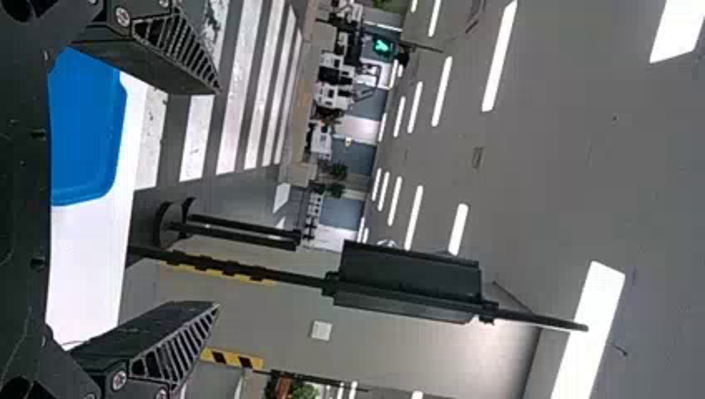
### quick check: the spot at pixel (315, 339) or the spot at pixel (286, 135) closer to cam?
the spot at pixel (315, 339)

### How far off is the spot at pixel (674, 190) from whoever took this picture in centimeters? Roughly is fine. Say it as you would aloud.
one hundred seventy-one centimetres

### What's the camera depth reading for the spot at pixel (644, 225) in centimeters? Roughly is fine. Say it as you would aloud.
one hundred eighty-three centimetres

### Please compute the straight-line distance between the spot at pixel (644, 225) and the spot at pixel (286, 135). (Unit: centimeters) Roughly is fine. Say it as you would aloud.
five hundred forty-one centimetres

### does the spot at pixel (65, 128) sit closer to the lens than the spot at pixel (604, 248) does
yes

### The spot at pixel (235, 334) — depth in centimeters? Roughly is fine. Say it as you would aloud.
two hundred thirty-eight centimetres

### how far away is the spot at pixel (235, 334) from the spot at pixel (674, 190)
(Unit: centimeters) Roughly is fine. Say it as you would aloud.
two hundred sixty centimetres

